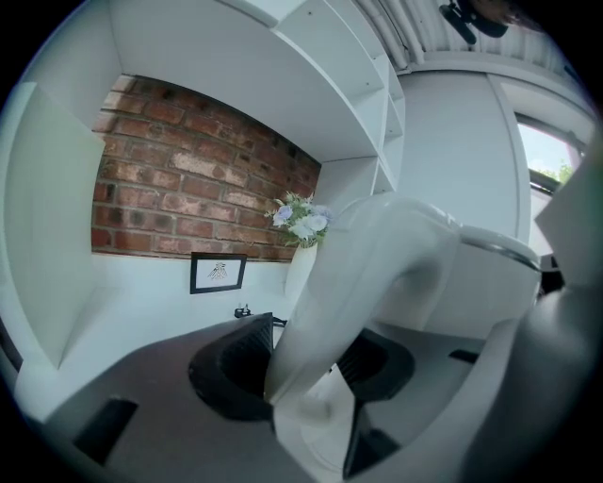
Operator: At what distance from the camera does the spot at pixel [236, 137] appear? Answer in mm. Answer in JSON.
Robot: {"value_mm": 363}
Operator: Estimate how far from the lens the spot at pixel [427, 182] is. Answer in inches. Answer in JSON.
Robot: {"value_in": 27.4}
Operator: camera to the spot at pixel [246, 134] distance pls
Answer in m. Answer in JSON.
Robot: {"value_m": 0.380}
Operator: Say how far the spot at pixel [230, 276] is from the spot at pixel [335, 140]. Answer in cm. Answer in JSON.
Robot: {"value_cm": 50.9}
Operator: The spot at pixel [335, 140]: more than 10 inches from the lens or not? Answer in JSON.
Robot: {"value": true}
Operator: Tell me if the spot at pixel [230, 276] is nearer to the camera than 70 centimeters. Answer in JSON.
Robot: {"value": true}
